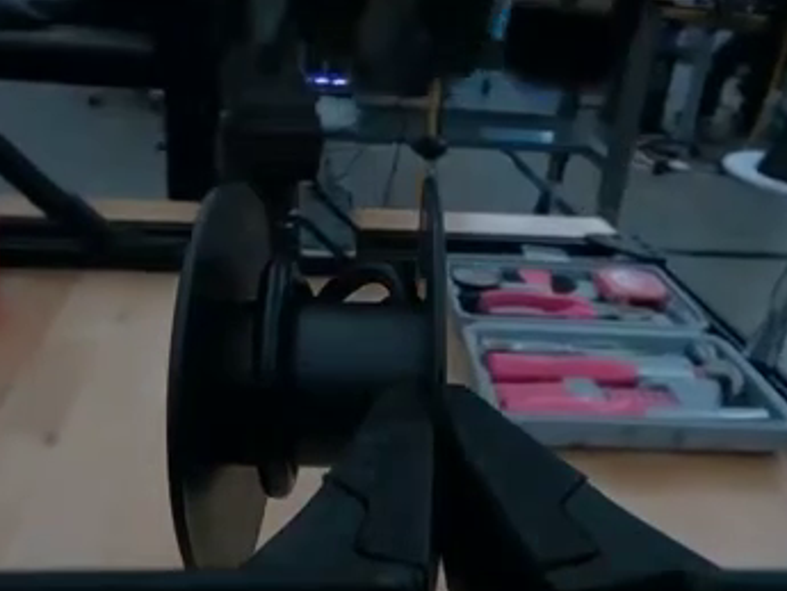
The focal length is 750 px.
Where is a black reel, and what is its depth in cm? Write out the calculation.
Position in the image: (288, 359)
Endpoints: (169, 370), (443, 370)
Size in pixels = 443 - 169 = 274 px
Physical size ~ 4.3 cm
Depth = focal length * physical size / size in pixels = 750 * 4.3 / 274 = 11.8 cm
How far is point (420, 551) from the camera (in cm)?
6.1
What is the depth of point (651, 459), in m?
0.46
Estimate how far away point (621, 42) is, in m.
0.24
